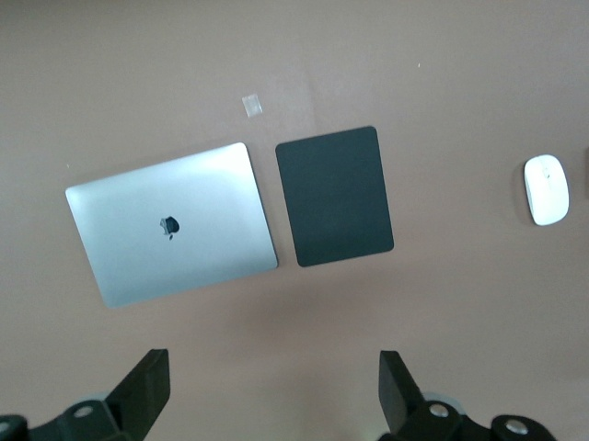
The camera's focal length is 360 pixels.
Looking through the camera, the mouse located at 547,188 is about 0.557 meters away.
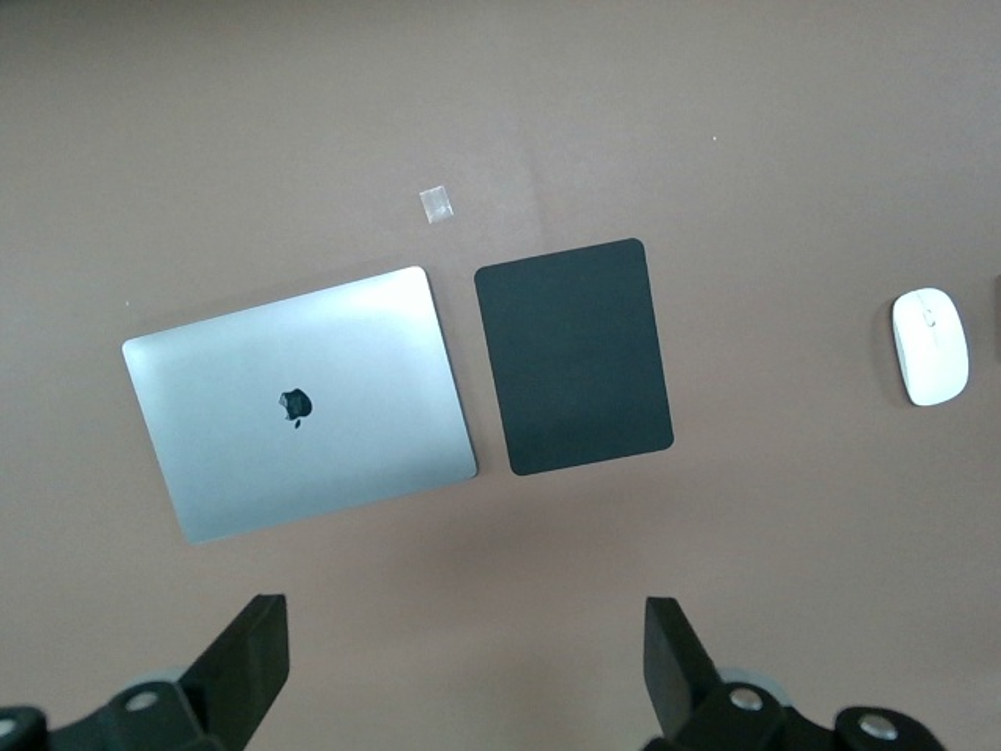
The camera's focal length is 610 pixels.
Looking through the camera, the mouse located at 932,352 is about 0.563 meters away.
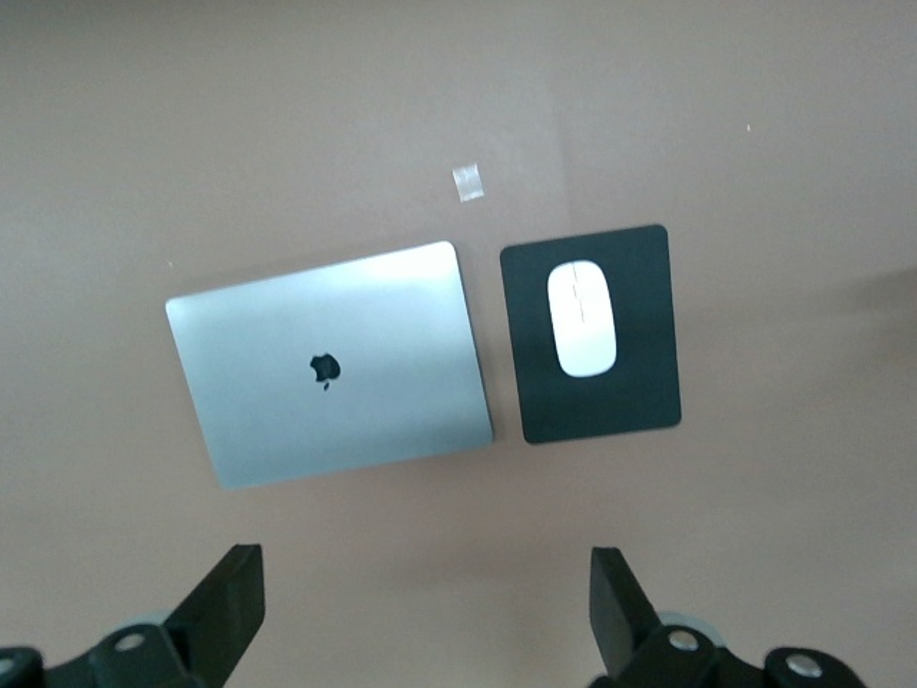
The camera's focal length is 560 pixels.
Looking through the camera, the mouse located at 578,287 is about 0.547 meters away.
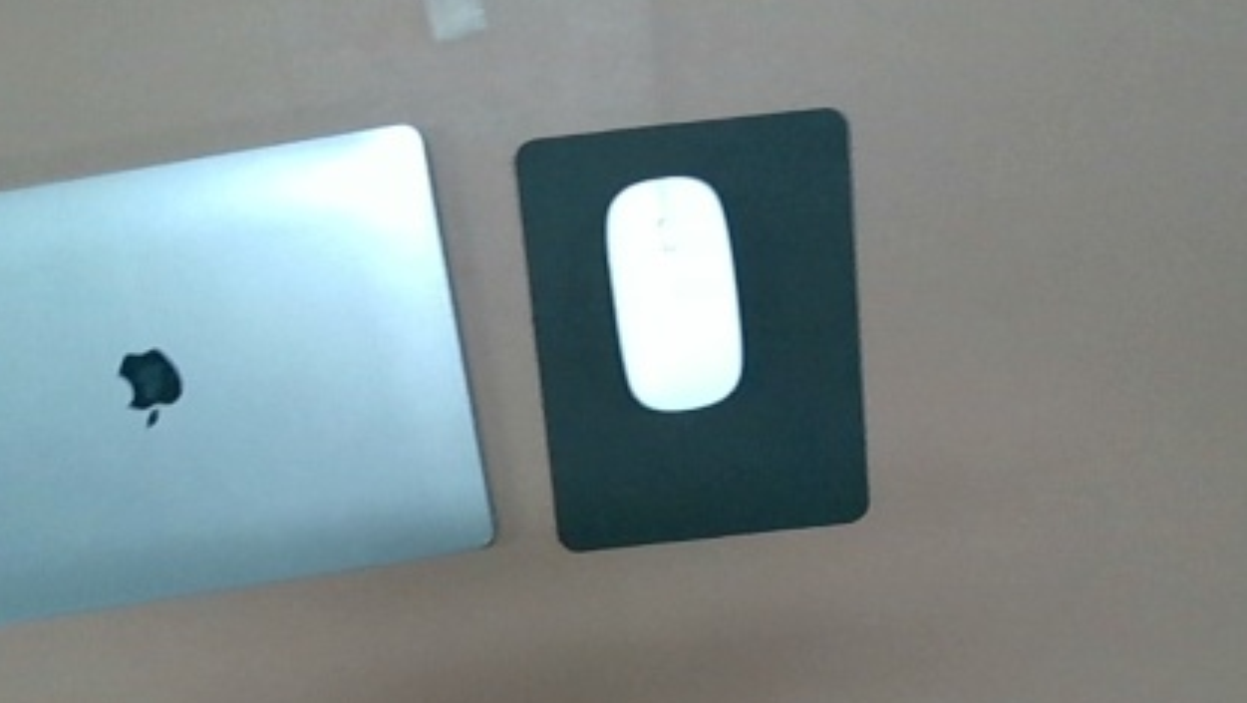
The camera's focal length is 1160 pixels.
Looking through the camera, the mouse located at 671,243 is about 0.571 meters away.
